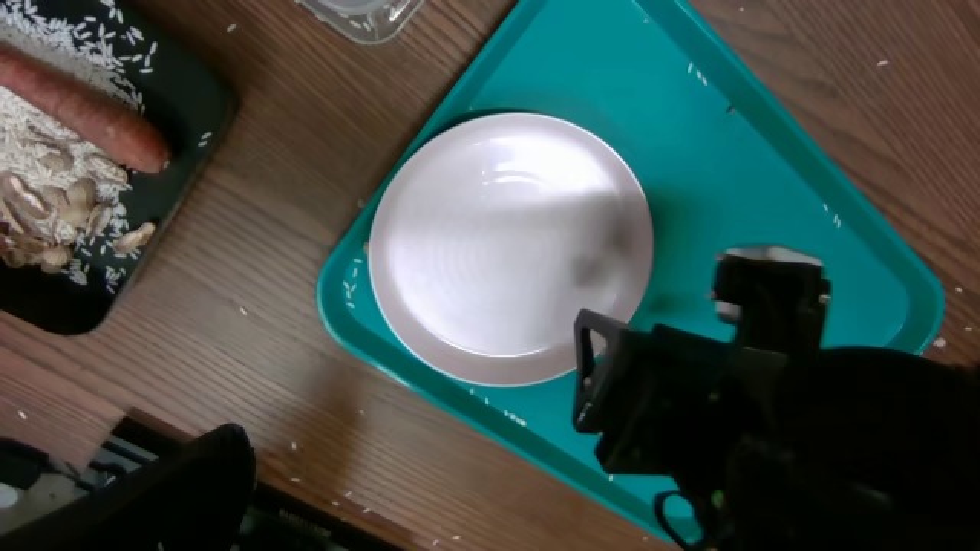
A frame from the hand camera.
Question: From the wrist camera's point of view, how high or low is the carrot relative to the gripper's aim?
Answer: 3.3 centimetres up

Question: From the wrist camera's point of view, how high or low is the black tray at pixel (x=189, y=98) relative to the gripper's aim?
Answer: 4.0 centimetres up

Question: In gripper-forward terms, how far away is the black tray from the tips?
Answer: ~22.7 centimetres

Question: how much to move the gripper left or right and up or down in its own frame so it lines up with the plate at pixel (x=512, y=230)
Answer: 1.3 centimetres to the right and 4.7 centimetres down

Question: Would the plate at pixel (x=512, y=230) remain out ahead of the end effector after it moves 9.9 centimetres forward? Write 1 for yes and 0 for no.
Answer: 1

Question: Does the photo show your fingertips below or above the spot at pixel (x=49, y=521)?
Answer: above

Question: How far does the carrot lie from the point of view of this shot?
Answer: ~25.8 centimetres

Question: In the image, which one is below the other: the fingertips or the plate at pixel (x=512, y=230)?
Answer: the fingertips

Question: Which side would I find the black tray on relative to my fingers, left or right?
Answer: left

